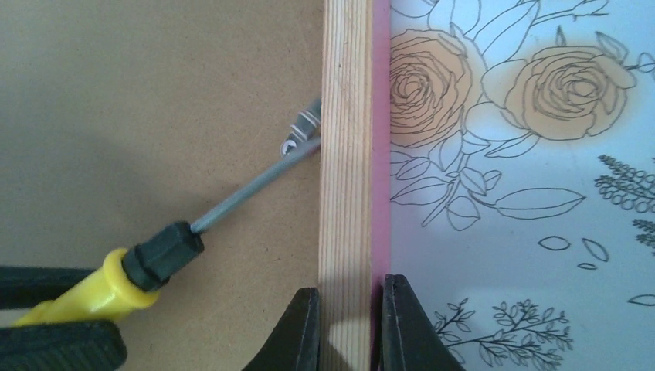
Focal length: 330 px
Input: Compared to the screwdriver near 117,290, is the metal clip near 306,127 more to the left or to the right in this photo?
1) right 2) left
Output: 1) right
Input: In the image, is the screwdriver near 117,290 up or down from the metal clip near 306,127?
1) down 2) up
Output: 1) down
